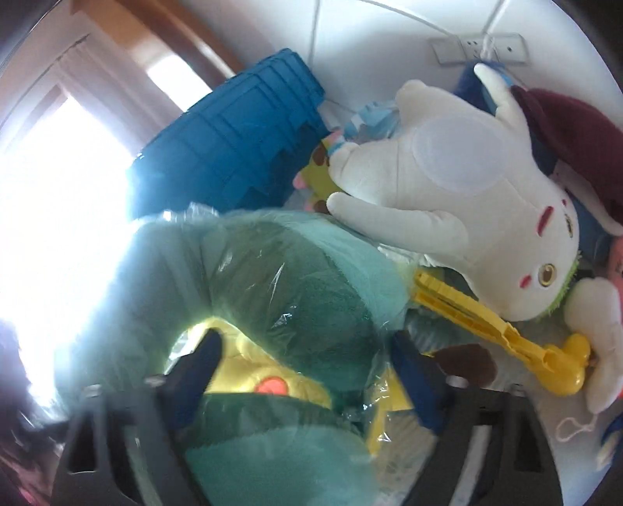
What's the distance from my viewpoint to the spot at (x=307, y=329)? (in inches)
roughly 4 inches
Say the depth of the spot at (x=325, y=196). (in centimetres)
roughly 30 centimetres
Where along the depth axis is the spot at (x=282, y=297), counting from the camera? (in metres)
roughly 0.10 metres
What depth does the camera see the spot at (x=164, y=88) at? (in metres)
roughly 0.73 metres
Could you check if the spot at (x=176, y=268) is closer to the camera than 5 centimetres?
no
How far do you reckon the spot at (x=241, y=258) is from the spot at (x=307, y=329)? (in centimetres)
roughly 4 centimetres
